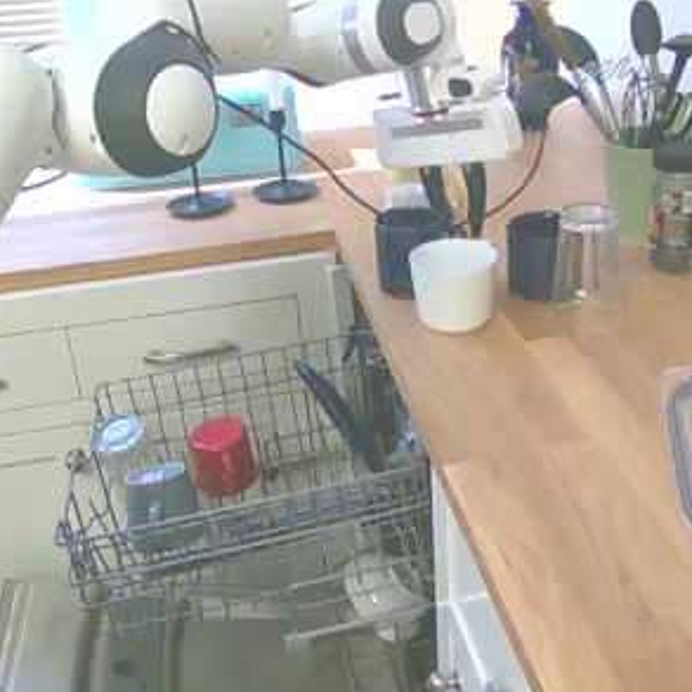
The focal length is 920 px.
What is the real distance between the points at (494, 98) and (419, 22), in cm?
13.1
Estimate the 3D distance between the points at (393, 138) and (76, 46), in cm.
52.4
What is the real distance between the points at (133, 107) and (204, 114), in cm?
5.9
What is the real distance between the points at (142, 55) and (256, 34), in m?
0.160
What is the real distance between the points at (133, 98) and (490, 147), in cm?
52.4
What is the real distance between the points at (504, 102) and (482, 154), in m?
0.067
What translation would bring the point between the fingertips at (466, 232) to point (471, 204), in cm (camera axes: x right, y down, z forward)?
0.3, -3.4, -3.3
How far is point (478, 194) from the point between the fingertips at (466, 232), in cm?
5.7
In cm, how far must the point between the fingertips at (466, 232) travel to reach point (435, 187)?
7.0
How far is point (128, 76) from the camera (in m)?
0.667
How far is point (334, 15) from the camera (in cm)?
102.7
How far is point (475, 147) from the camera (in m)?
1.106
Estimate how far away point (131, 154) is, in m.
0.682
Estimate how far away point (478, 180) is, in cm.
114.7
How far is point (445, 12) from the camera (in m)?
1.077
